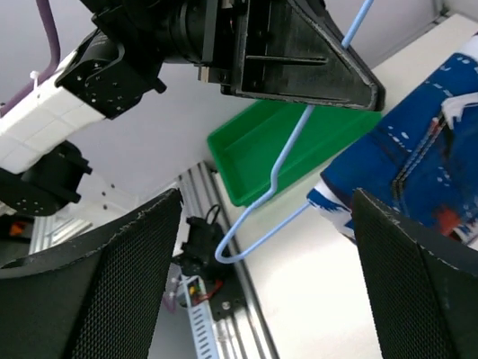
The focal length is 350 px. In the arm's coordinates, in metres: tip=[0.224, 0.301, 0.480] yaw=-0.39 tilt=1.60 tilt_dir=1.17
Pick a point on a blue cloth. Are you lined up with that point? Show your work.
Blue cloth: at (462, 147)
Where the gripper would land if lowered straight down: below the picture
Gap right in the picture ≈ 0.103 m
Gap up in the picture ≈ 0.084 m
Picture right, in the arm's axes = (cos(yaw), sin(yaw)) = (cos(-0.39), sin(-0.39)) = (0.925, -0.380)
Picture up, in the arm's axes = (-sin(yaw), cos(yaw)) = (0.380, 0.925)
Move = gap right × picture right + gap up × picture up = 0.103 × (0.925, -0.380) + 0.084 × (0.380, 0.925) = (0.127, 0.039) m
Goal = tip + move = (0.224, 0.301) + (0.127, 0.039) = (0.351, 0.340) m
Distance to move = √(0.127² + 0.039²) = 0.133 m
Lined up (within 0.02 m)? 0.133 ≥ 0.02, so no
